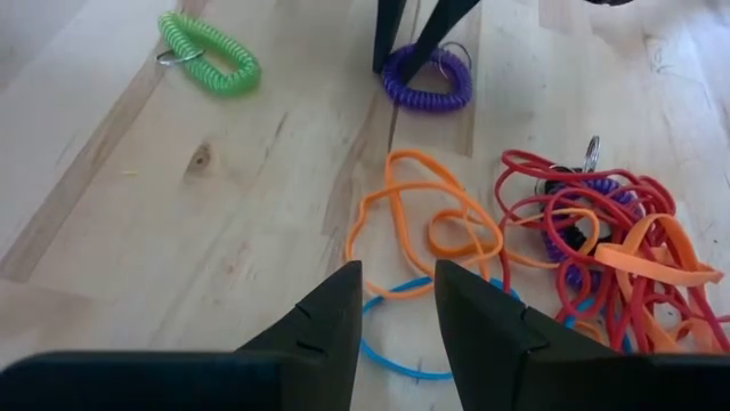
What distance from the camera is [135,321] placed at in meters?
0.132

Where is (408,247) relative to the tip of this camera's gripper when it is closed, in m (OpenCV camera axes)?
(0.008, -0.002, 0.053)

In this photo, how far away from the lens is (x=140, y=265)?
141mm

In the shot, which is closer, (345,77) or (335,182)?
(335,182)

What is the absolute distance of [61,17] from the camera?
0.188m

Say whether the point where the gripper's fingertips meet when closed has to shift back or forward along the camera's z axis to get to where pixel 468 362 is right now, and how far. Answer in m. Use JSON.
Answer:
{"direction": "back", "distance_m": 0.027}

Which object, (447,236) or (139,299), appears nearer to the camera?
(139,299)

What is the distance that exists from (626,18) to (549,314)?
0.880 ft

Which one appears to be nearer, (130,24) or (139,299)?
(139,299)

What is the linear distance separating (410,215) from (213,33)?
0.138 metres

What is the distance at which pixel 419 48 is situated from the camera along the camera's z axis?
0.631ft

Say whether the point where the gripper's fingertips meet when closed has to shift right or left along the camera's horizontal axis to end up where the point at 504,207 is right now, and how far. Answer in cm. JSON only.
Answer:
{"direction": "right", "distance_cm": 5.6}

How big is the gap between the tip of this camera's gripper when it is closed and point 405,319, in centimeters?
4.9

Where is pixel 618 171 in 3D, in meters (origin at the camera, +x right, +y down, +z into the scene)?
(0.120, -0.018, 0.176)

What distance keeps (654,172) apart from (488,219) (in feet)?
0.428

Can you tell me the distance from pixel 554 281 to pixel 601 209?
0.126ft

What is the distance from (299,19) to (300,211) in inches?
5.04

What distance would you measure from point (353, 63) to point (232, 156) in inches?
3.58

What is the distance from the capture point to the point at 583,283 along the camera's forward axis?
0.159 meters

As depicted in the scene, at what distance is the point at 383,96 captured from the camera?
205 millimetres

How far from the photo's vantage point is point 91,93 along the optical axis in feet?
0.562

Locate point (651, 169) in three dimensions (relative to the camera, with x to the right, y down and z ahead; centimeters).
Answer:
(17.0, -2.4, 21.9)

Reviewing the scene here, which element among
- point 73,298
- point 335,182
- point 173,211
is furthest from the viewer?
point 335,182

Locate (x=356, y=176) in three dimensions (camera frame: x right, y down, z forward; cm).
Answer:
(-0.6, -1.6, 17.8)

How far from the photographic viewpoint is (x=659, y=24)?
0.974 ft

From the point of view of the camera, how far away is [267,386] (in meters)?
0.035

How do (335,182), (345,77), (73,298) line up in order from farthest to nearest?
1. (345,77)
2. (335,182)
3. (73,298)
